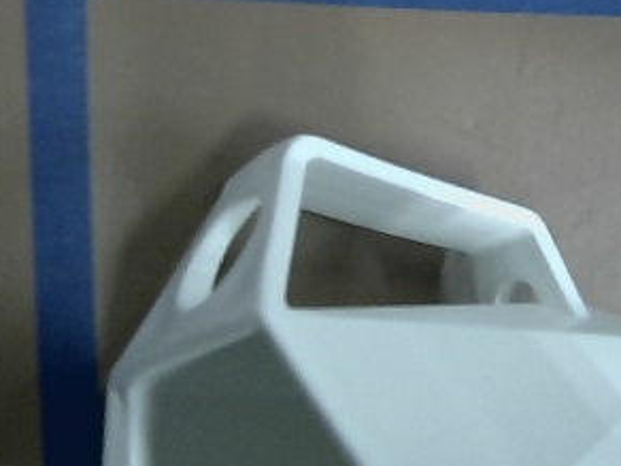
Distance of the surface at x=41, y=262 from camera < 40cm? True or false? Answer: true
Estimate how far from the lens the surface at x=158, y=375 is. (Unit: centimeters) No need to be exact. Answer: Close to 16cm.
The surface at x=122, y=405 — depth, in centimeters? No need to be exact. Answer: Approximately 17cm.
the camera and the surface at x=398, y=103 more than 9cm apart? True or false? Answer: true
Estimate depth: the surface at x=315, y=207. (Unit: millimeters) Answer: 198mm.
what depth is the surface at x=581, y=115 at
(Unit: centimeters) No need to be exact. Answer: About 25cm.
